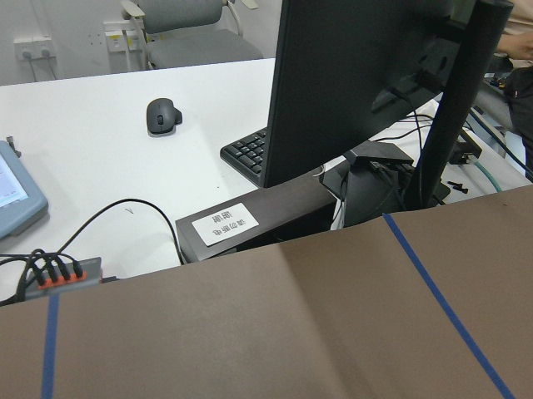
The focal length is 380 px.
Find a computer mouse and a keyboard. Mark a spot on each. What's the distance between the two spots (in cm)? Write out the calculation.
Computer mouse: pixel (163, 116), depth ≈ 78.0 cm
Keyboard: pixel (243, 154), depth ≈ 72.6 cm
Offset across the image ≈ 18.5 cm
Depth offset = 78.0 - 72.6 = 5.4 cm
Total distance = sqrt(offset across the image^2 + depth offset^2) = sqrt(18.5^2 + 5.4^2) = 19.3 cm
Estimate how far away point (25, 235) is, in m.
0.58
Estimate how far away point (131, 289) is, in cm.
41.1
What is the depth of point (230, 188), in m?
0.68
